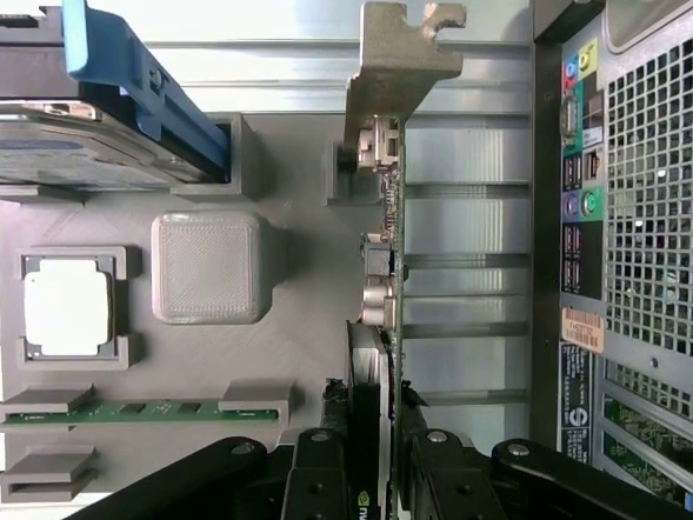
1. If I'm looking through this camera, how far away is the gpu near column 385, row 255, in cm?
It's roughly 14.0 centimeters from the lens.
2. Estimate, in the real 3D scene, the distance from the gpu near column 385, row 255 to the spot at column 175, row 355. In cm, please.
Around 16.6 centimeters.
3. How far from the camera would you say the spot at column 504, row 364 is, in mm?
Estimated at 267 millimeters.
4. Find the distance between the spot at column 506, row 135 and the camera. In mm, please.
Looks like 262 millimeters.
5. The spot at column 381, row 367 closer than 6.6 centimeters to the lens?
nope
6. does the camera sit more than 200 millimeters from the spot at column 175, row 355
yep
